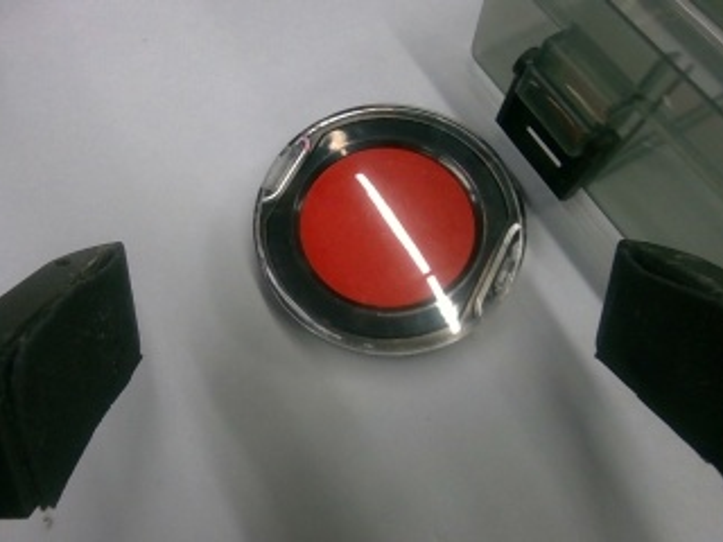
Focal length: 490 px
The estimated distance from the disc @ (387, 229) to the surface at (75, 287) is 6.5 centimeters.
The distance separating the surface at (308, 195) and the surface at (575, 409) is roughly 7.3 centimeters.
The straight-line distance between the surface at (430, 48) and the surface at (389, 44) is 1.1 centimeters.
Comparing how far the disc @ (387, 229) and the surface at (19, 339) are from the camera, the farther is the disc @ (387, 229).
